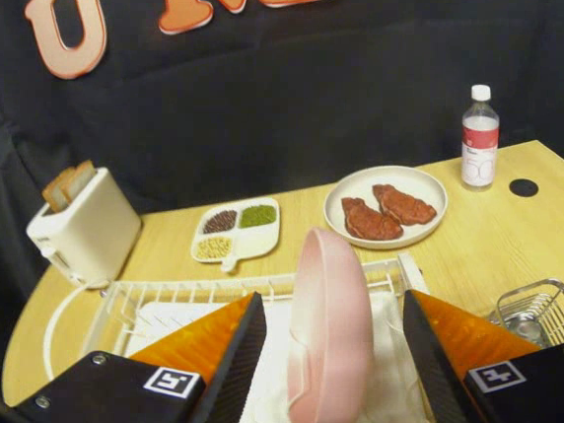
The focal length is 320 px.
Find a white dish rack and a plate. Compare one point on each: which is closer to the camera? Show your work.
White dish rack: pixel (150, 309), depth ≈ 36.5 cm
Plate: pixel (413, 180), depth ≈ 54.4 cm
Comparison: 36.5 < 54.4
Answer: white dish rack
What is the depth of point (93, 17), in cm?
46.7
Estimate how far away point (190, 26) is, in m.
0.506
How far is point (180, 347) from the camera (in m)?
0.089
